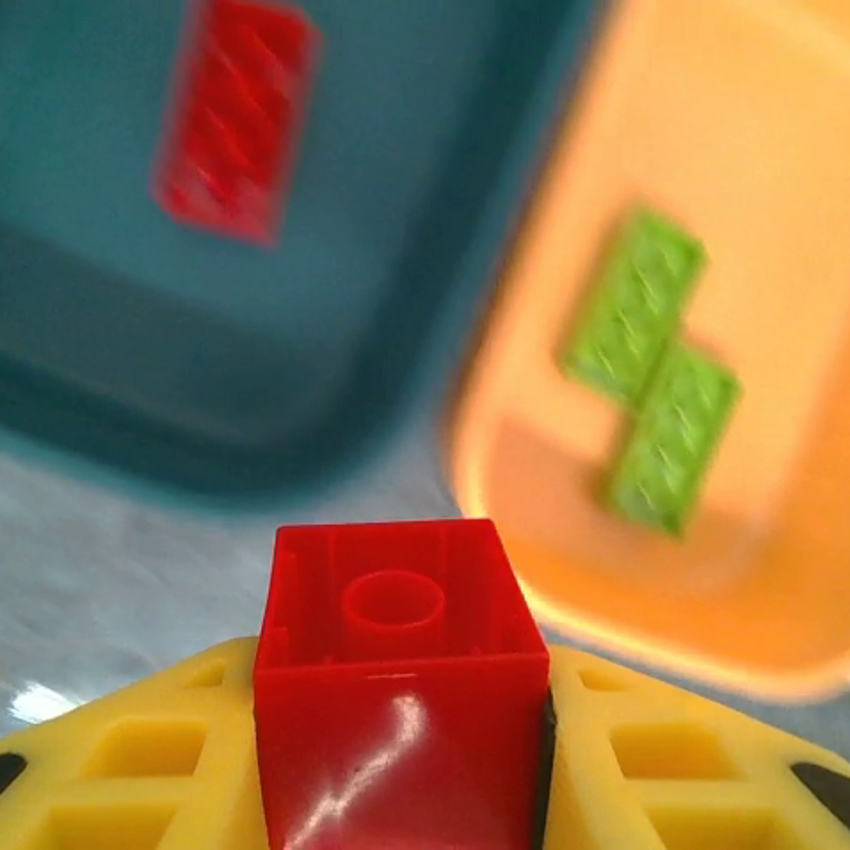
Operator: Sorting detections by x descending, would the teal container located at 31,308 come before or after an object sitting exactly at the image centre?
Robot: After
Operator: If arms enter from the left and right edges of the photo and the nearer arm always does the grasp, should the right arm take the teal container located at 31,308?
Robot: No
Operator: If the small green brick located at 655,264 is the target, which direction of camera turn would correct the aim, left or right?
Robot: Right
